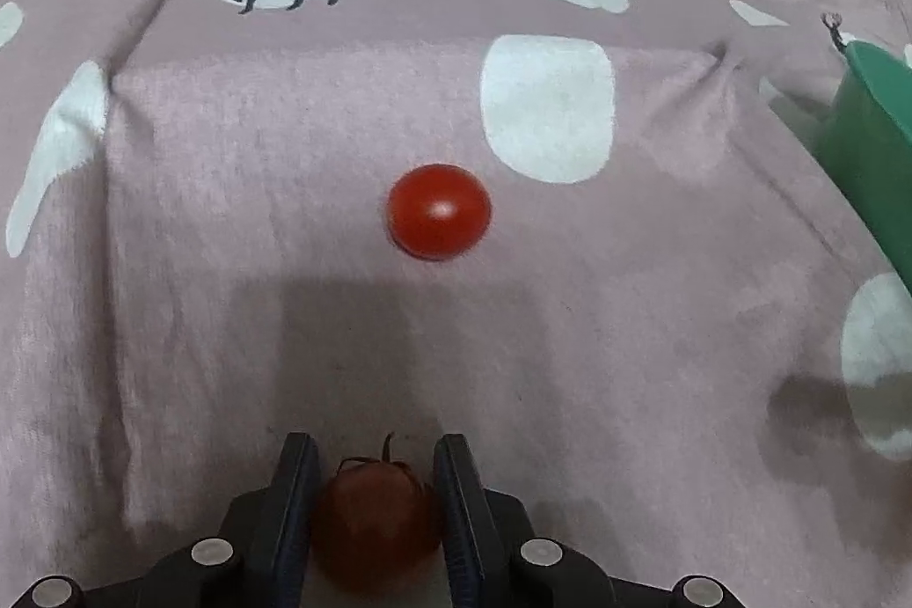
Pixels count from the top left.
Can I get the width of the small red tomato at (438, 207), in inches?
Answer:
about 1.2 inches
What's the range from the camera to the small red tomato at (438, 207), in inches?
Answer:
about 5.9 inches
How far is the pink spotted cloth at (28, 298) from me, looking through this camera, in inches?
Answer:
about 4.3 inches
